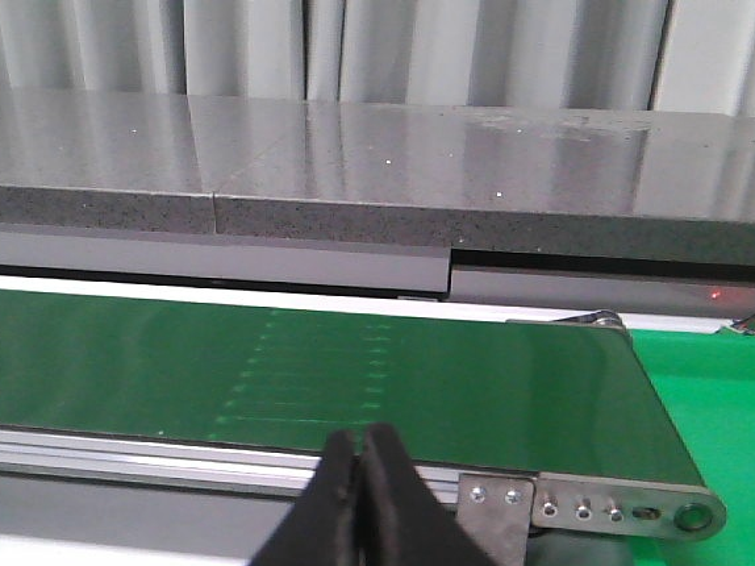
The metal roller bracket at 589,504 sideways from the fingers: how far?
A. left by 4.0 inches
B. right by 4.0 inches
B
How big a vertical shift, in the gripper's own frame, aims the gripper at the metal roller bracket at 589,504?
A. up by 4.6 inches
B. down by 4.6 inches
B
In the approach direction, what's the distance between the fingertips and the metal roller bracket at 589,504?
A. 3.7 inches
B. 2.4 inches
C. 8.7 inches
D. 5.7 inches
D
